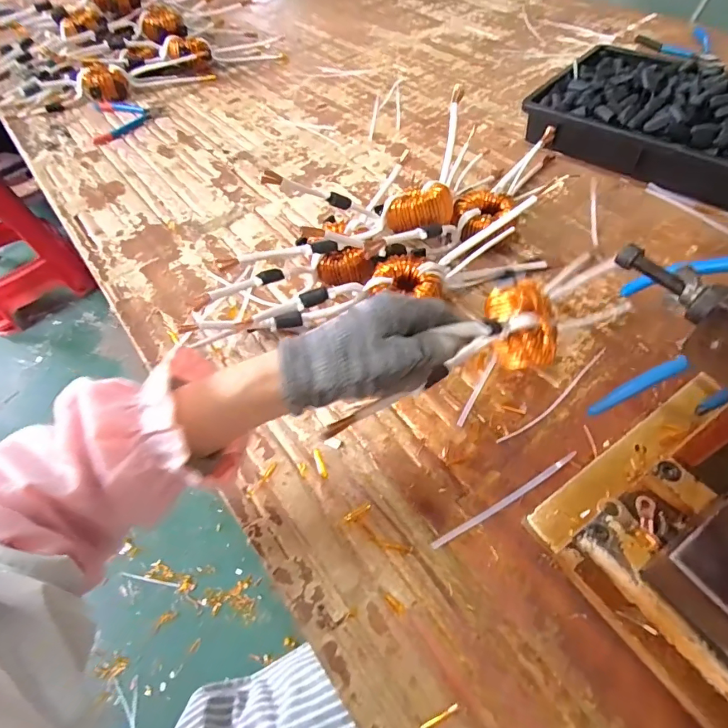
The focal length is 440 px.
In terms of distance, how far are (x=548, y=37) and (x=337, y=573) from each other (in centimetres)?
104.4

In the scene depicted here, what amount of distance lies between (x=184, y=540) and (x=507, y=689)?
935mm

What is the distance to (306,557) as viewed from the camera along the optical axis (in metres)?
0.369

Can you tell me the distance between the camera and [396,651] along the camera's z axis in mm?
327

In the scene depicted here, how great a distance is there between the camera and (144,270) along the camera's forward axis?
572 millimetres

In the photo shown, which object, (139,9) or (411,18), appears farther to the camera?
(411,18)

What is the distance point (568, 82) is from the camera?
2.151 feet

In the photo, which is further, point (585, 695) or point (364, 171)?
point (364, 171)

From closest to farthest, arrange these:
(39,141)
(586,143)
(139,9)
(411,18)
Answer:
1. (586,143)
2. (39,141)
3. (139,9)
4. (411,18)

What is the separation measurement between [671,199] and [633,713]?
1.880ft

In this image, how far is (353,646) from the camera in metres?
0.330

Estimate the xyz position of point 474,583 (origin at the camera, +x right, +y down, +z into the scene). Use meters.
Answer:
(0.088, 0.175, 0.350)

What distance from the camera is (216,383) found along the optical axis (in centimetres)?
26.8

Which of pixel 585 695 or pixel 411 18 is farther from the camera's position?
pixel 411 18

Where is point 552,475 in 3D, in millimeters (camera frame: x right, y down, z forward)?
(168, 99, 391)

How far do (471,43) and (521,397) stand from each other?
0.805 m

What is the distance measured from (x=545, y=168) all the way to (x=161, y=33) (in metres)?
0.746

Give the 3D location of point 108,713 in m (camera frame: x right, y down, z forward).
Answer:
(-0.517, 0.707, 0.890)

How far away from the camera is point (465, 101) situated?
75.5 centimetres

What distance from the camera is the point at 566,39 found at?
2.829ft

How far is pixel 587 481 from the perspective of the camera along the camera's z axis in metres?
0.372

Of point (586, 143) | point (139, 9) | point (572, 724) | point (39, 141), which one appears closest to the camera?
point (572, 724)

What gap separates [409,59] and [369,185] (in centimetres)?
39.2
